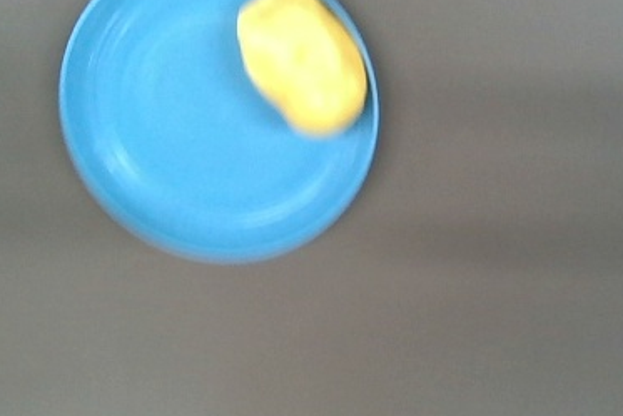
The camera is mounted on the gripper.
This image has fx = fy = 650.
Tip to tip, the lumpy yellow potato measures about 90 mm.
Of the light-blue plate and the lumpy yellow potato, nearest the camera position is the lumpy yellow potato.
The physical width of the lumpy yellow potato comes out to 61 mm.
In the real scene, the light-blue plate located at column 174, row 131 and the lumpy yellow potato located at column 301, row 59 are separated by 114 mm, point to point.
